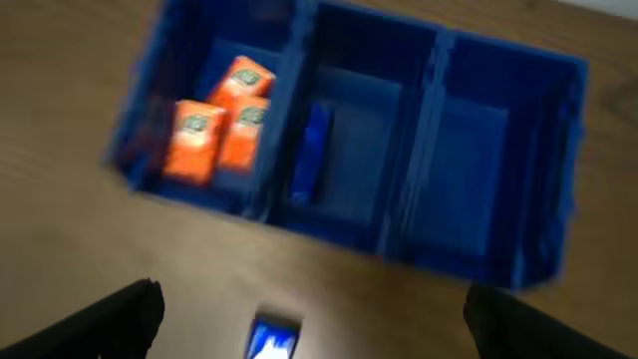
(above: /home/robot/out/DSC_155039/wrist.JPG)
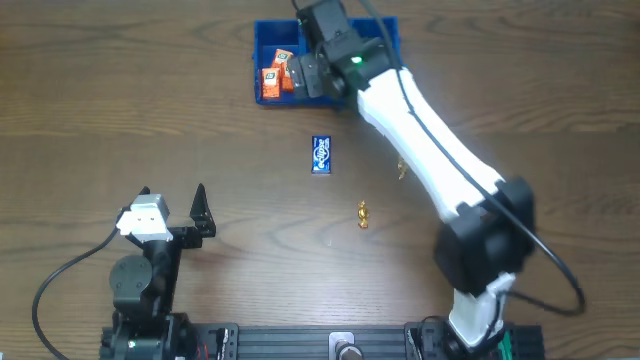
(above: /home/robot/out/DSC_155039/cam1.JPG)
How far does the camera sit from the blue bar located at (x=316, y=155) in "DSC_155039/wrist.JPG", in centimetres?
~25.9 cm
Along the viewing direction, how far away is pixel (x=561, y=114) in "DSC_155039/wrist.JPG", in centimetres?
~23.2 cm
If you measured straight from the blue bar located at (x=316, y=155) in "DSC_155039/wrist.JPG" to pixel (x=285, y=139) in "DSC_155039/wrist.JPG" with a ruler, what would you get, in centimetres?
~3.7 cm
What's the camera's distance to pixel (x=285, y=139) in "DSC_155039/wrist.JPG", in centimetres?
~22.9 cm
